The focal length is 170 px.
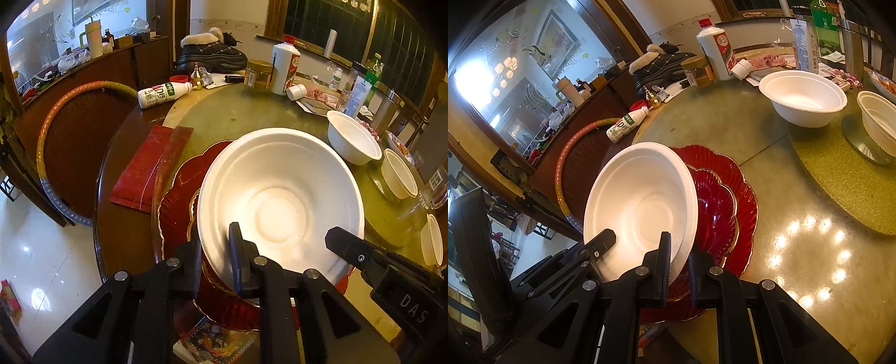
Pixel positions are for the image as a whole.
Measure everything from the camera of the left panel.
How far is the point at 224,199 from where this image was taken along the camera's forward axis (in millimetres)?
128

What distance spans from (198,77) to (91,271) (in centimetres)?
113.9

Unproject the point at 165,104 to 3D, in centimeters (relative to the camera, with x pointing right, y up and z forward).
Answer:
(-12.9, 20.4, 40.0)

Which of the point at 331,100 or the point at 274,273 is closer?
the point at 274,273

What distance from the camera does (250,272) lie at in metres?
0.07

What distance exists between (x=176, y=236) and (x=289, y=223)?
100mm

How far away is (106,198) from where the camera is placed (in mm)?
233

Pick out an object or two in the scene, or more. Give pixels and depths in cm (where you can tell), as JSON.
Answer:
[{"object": "boot", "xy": [213, 53], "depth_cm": 46.1}, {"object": "hoop", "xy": [56, 134]}, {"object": "jar", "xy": [258, 74], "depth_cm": 37.4}, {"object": "red packet", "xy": [148, 165], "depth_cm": 25.5}, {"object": "large white foam bowl", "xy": [279, 202], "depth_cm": 15.1}]

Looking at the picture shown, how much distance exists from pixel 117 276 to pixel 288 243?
0.13 m

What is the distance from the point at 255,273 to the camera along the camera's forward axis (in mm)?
73

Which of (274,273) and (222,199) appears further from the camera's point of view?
(222,199)

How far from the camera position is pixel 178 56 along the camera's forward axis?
1247 millimetres

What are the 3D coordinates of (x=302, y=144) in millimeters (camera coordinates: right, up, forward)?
(74, 33, 130)

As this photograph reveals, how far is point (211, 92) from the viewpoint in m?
0.45

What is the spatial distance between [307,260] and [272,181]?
78mm

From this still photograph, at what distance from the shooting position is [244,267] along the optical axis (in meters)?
0.07

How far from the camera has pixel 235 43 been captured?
471mm

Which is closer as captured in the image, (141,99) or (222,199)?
(222,199)
